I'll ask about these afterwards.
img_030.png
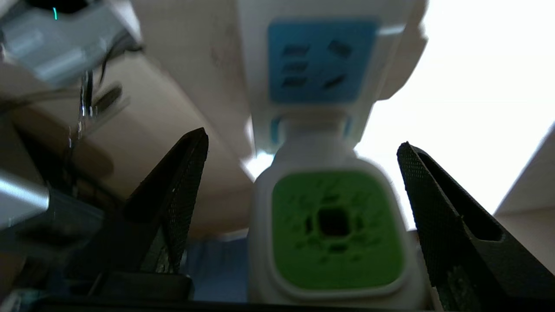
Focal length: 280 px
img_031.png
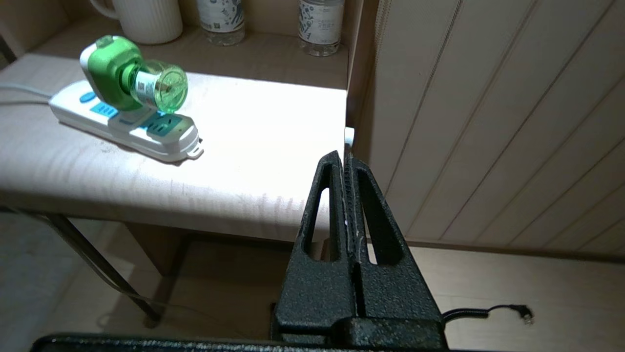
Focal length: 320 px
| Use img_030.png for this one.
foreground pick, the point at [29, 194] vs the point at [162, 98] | The point at [29, 194]. |
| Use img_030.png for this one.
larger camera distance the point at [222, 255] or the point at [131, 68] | The point at [222, 255]. |
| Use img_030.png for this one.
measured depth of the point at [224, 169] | 1460mm. |
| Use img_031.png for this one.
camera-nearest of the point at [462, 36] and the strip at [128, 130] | The strip at [128, 130]. |
